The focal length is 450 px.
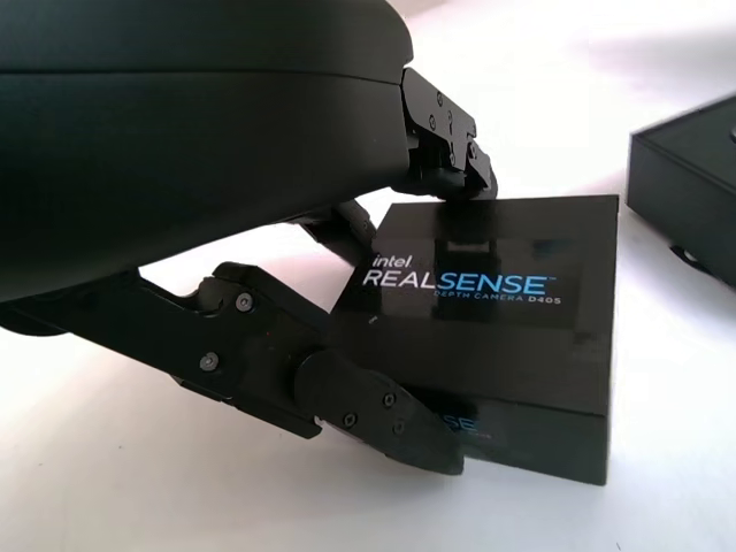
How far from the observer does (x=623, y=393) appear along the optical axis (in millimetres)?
156
